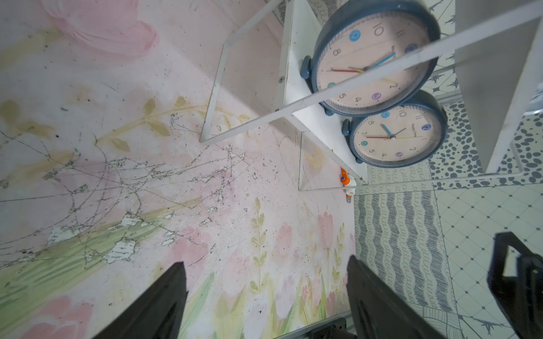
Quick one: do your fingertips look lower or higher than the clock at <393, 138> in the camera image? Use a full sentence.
The fingertips are lower in the camera image.
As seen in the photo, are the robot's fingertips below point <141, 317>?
No.
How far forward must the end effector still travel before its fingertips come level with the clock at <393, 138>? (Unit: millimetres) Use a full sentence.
Along the gripper's pointing direction, the clock at <393, 138> lies ahead of the fingertips by 215mm.
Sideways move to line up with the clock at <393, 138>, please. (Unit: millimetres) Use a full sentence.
The off-center distance of the clock at <393, 138> from the gripper centerline is 193mm right.
